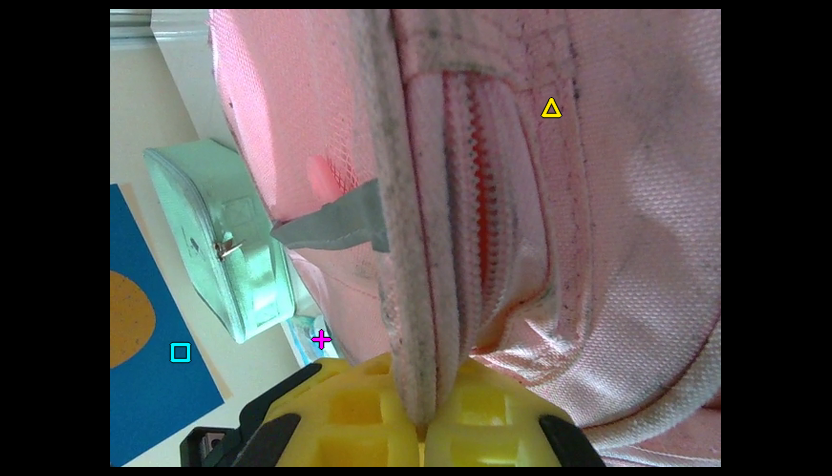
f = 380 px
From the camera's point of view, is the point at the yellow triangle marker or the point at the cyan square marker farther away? It would be the point at the cyan square marker.
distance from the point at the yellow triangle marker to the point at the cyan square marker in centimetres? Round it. Close to 73 centimetres.
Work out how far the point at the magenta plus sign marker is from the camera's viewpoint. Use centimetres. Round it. It's about 50 centimetres away.
